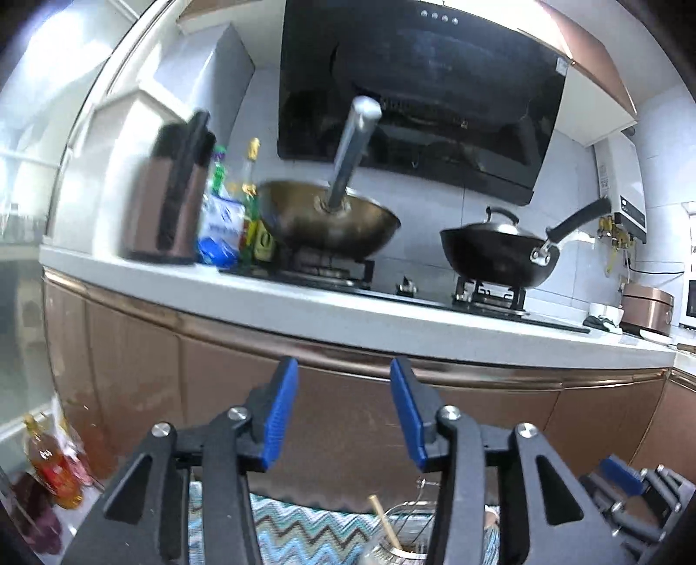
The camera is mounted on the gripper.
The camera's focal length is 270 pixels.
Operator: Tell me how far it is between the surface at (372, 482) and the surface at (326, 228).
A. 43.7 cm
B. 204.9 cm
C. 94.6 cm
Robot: A
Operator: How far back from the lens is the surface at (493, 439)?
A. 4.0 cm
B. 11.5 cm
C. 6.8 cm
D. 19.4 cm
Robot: C
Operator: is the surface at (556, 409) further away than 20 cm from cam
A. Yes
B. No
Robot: A
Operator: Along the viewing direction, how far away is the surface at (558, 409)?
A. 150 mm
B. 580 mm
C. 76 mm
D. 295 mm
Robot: D
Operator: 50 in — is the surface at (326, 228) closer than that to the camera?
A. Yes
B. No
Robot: A
